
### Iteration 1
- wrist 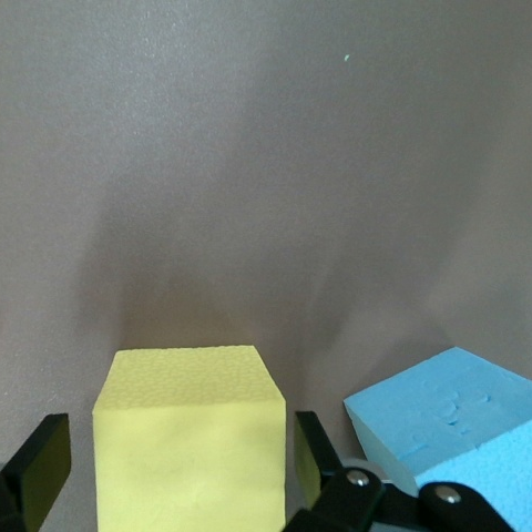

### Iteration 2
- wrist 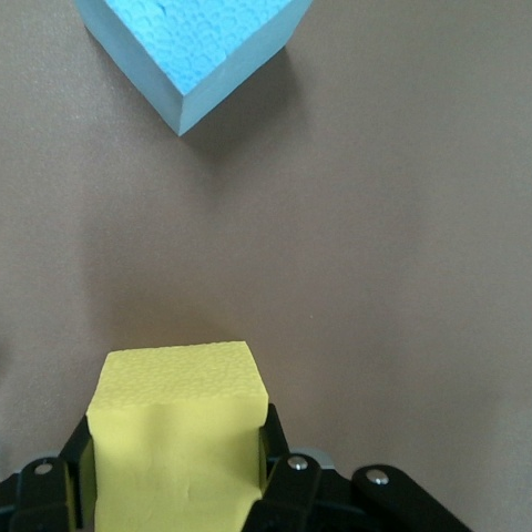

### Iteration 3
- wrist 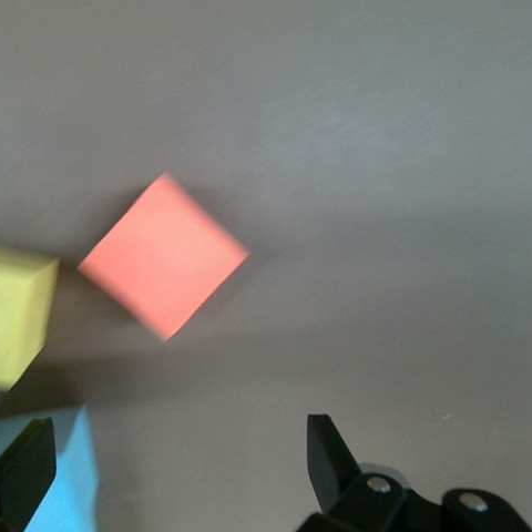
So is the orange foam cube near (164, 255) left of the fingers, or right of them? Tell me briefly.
Left for the orange foam cube near (164, 255).


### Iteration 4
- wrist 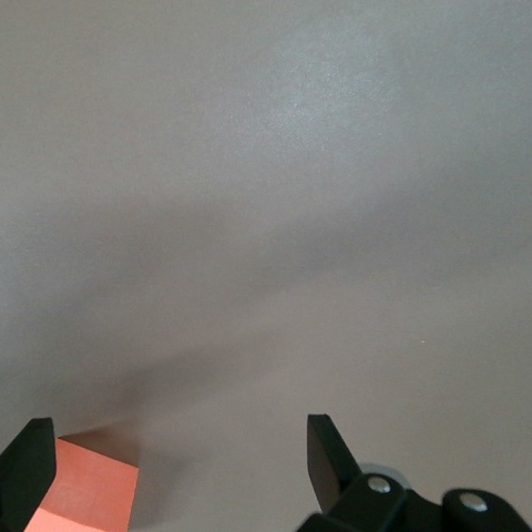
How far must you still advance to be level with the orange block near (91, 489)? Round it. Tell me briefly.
Something like 4 inches.

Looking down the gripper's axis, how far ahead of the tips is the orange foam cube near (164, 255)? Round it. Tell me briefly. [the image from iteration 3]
3 inches along the approach axis.

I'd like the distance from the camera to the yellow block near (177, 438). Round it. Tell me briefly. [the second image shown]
It's 5 inches away.

